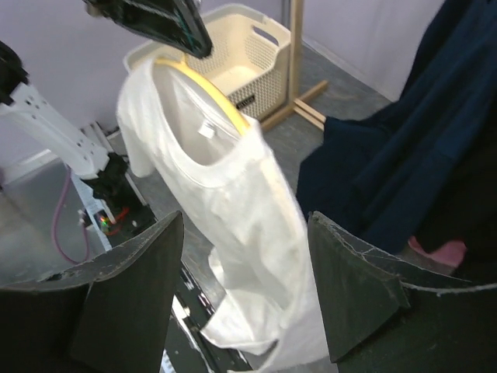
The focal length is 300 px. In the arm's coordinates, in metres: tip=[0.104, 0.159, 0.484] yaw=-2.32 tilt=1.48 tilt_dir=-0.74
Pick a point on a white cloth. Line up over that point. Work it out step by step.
White cloth: at (225, 178)
Spot straight below the gripper: (271, 342)
Error right in the picture ≈ -0.022 m
Error up in the picture ≈ 0.069 m
Picture right, in the arm's axes = (cos(yaw), sin(yaw)) = (cos(-2.32), sin(-2.32)) = (-0.681, -0.732)
Picture up, in the arm's axes = (-sin(yaw), cos(yaw)) = (0.732, -0.681)
Move = error right × picture right + error up × picture up = -0.022 × (-0.681, -0.732) + 0.069 × (0.732, -0.681) = (0.065, -0.031) m
Goal = tip + move = (0.104, 0.159) + (0.065, -0.031) = (0.169, 0.128) m
Length of the move = √(0.065² + (-0.031)²) = 0.072 m
Already lined up (within 0.02 m)? 0.072 ≥ 0.02, so no
